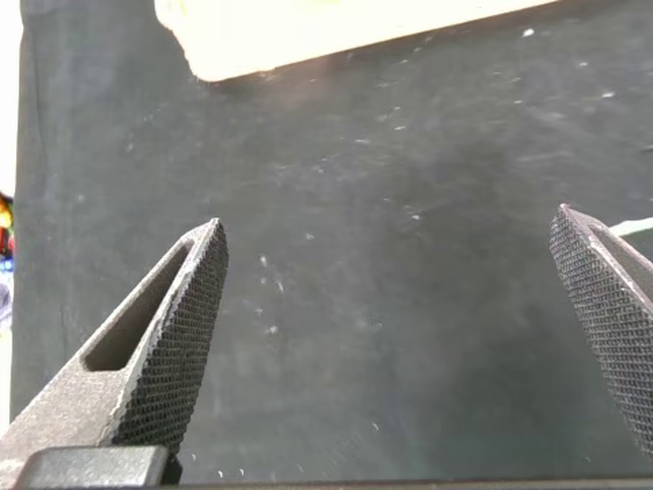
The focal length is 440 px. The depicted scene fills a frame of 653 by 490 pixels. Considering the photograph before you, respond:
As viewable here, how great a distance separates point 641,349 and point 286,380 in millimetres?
269

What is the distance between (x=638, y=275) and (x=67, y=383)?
11.1cm

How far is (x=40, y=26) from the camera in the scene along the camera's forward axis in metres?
0.49

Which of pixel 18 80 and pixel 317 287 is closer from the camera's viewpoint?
pixel 317 287

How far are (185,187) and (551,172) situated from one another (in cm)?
30.8

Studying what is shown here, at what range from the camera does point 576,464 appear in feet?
0.89

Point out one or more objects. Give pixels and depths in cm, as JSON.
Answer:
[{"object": "black tablecloth", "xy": [389, 164], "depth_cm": 36.7}]

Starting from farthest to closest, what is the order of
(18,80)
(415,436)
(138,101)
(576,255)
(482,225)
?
(18,80) → (138,101) → (482,225) → (415,436) → (576,255)

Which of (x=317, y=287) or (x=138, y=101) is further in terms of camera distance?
(x=138, y=101)

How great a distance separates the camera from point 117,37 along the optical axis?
0.47 metres

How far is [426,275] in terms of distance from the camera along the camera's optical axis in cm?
33.1

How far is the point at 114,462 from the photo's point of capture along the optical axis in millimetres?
63

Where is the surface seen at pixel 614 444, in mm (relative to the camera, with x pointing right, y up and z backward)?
(187, -130, -272)

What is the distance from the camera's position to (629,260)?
91 millimetres

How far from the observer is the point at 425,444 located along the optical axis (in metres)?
0.29

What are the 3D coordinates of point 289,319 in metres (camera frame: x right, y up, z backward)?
(-0.028, -0.056, -0.337)

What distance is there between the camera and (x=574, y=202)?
0.33 metres

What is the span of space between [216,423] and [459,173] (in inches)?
10.49
